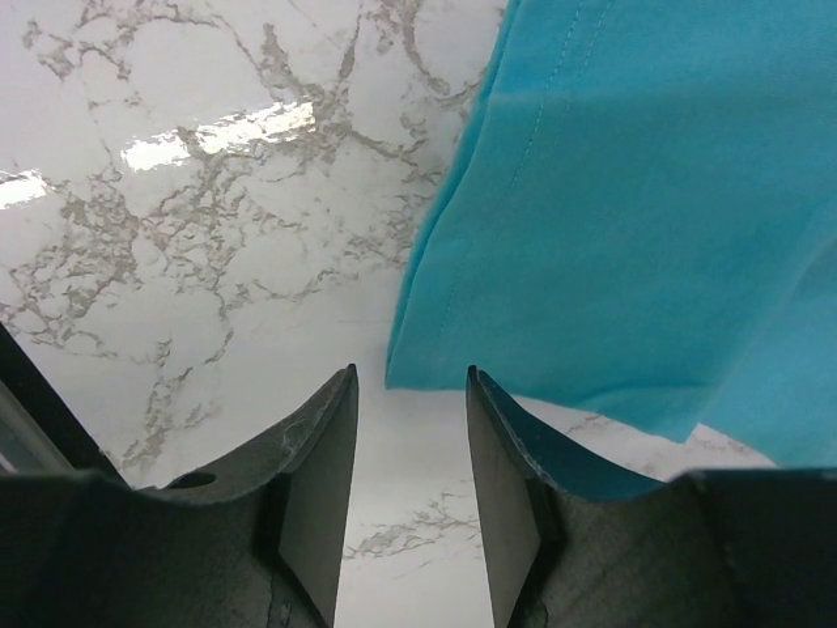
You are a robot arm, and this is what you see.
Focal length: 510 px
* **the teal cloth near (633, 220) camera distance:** 0.145m
